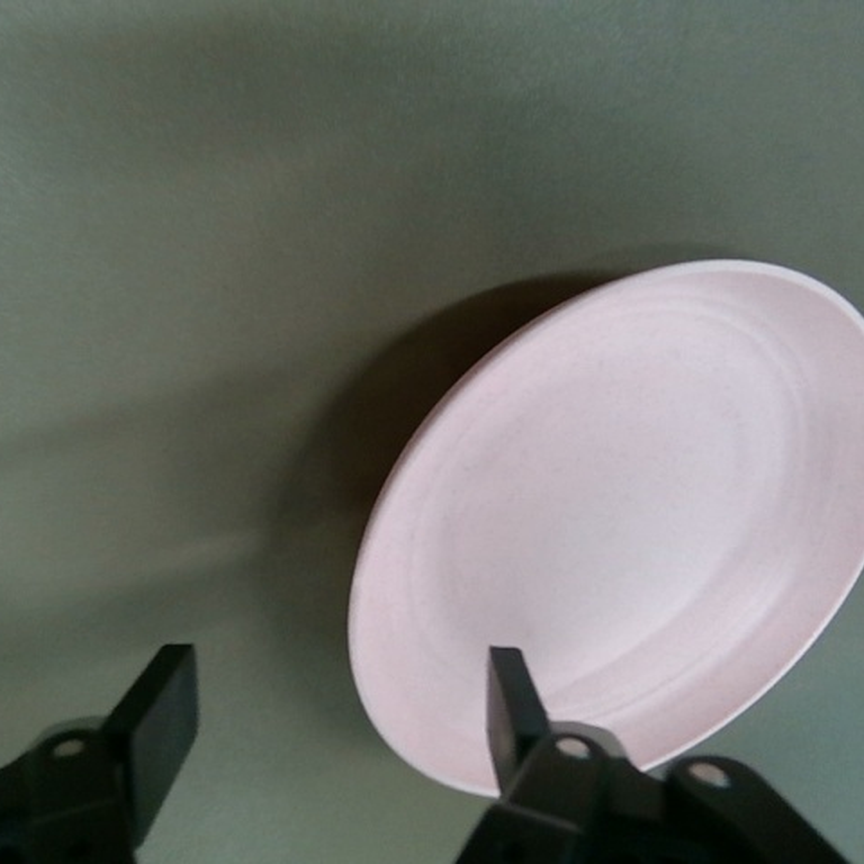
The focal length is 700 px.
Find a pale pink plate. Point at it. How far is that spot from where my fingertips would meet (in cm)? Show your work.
Where the fingertips would meet: at (339, 703), depth ≈ 16.4 cm
Pale pink plate: at (643, 499), depth ≈ 24.4 cm
Ahead = object depth − fingertip depth = 24.4 − 16.4 = 8.0 cm
Right of the fingertips ≈ 10.1 cm
Down from the fingertips ≈ -4.1 cm
Distance = √(ahead² + right² + down²) = √(8.0² + 10.1² + (-4.1)²) = 13.5 cm
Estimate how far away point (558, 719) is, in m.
0.268
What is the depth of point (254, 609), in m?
0.221
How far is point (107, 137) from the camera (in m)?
0.158
